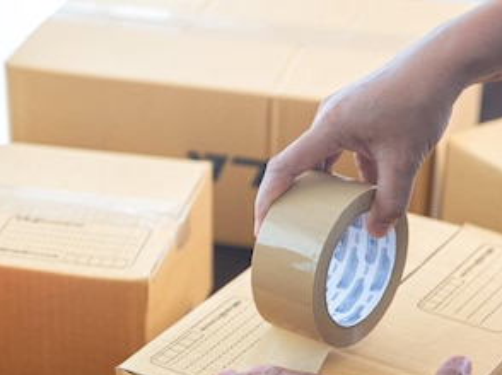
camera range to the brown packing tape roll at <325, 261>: 1.253 m
